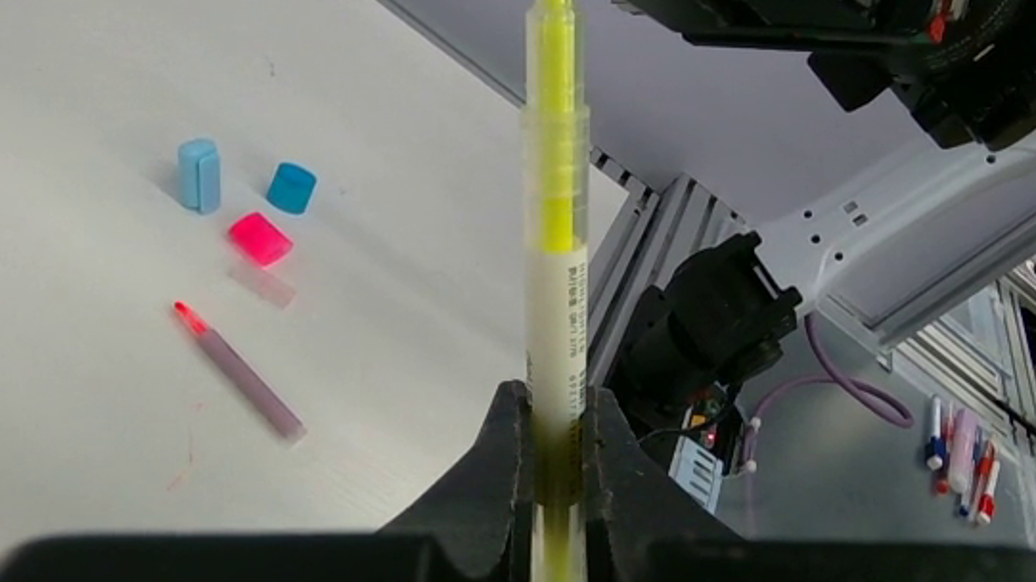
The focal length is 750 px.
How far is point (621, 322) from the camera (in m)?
0.634
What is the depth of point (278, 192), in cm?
49.7
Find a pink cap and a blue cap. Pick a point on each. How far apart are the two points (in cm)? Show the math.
Pink cap: at (253, 232), depth ≈ 46.8 cm
Blue cap: at (292, 186), depth ≈ 49.3 cm
Difference in the image plane ≈ 3.6 cm
Depth difference = 49.3 − 46.8 = 2.5 cm
Distance = √(difference in the image plane² + depth difference²) = √(3.6² + 2.5²) = 4.4 cm
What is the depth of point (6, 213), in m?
0.404
